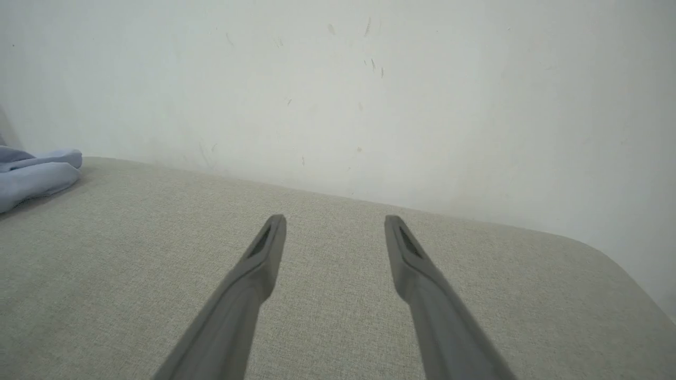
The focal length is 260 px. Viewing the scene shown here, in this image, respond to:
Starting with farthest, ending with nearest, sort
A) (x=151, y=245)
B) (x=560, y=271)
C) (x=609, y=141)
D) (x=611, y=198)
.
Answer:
1. (x=611, y=198)
2. (x=609, y=141)
3. (x=560, y=271)
4. (x=151, y=245)

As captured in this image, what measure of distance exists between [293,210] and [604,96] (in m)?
0.543

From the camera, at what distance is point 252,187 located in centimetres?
47.5

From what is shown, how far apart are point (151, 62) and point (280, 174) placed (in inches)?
14.70

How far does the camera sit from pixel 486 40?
410 mm

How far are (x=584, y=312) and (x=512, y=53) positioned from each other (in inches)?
15.03

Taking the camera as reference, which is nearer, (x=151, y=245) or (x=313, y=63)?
(x=151, y=245)

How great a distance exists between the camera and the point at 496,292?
0.955ft

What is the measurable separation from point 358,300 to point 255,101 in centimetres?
46.4

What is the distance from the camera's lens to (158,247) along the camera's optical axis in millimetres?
300

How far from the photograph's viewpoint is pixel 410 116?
50.0 centimetres

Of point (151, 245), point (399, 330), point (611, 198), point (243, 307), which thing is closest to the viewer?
point (243, 307)

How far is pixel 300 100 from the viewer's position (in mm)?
532

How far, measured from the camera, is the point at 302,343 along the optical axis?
0.221m

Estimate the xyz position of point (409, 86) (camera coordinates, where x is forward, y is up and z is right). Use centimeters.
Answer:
(47.2, 18.8, 13.3)

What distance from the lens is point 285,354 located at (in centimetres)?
21.2

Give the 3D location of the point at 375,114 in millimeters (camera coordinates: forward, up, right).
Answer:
(513, 148, 78)

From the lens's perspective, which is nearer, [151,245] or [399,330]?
[399,330]

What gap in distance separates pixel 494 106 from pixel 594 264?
11.50 inches

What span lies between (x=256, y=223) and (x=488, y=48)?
1.496ft

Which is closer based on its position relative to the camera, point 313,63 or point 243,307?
point 243,307

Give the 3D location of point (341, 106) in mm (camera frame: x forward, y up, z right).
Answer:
(520, 165, 11)

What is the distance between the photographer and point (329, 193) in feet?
2.076
